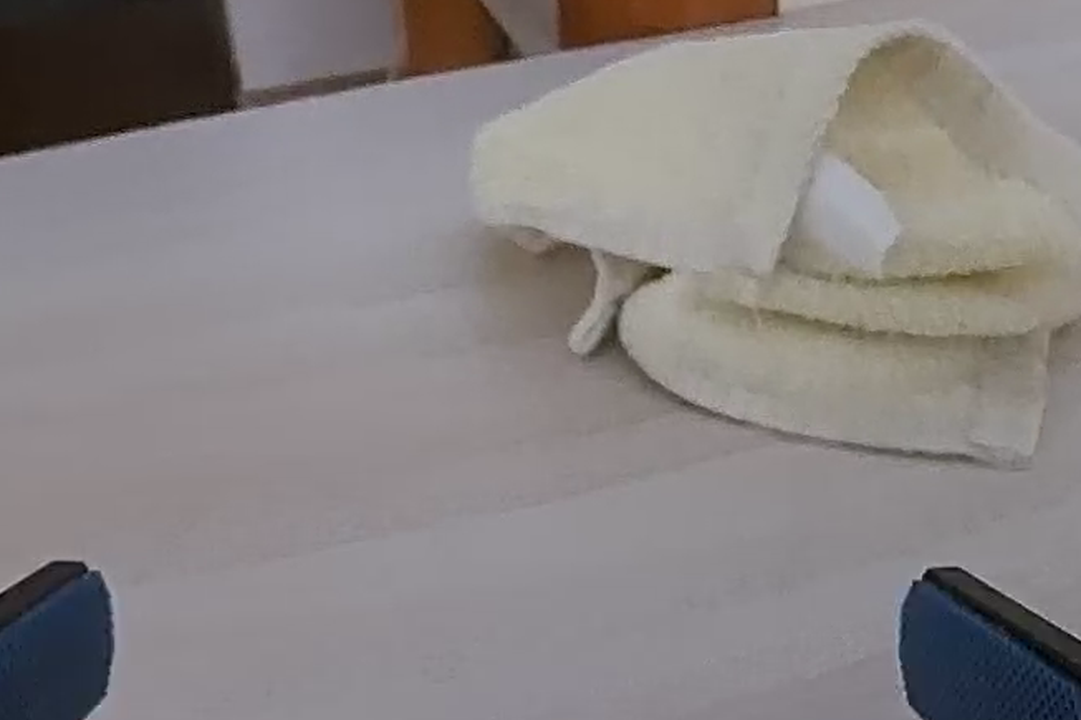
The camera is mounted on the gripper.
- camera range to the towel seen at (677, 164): 28.7 cm
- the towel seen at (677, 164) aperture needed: 9.7 cm
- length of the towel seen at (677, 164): 13.9 cm
